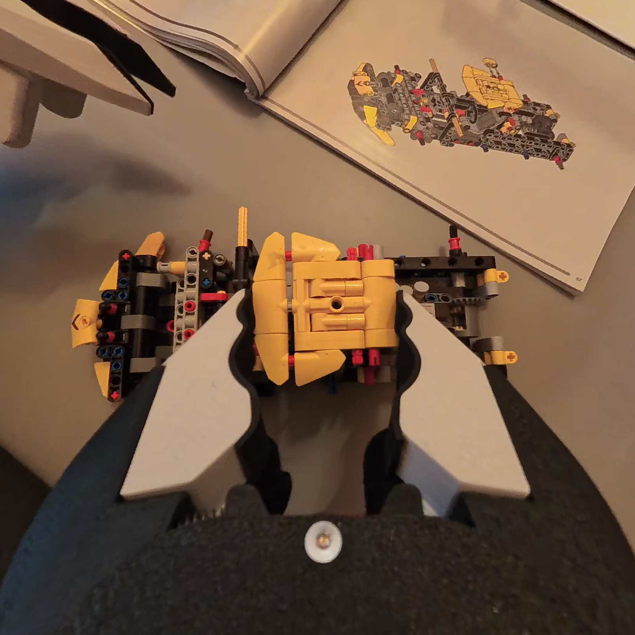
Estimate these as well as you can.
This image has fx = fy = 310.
Operator: Let me know the depth of the yellow block @ 327,308.
Robot: Approximately 13.7 centimeters.
Operator: what is distance of point 534,338 to the camera
Robot: Approximately 19.9 centimeters.
Operator: Is point 317,578 nearer the camera than the open instruction booklet @ 481,149, or is it the reverse?
Robot: Point 317,578.
Operator: What is the distance between the camera and point 196,100?
Robot: Approximately 23.7 centimeters.
Operator: please estimate depth for point 12,30
Robot: Approximately 12.3 centimeters.
Operator: Can you tell how far point 555,90 is from the camera?
Robot: Approximately 23.3 centimeters.
Operator: Tell me how far it is between the yellow block @ 327,308 and the open instruction booklet @ 481,149.
Robot: Approximately 18.5 centimeters.
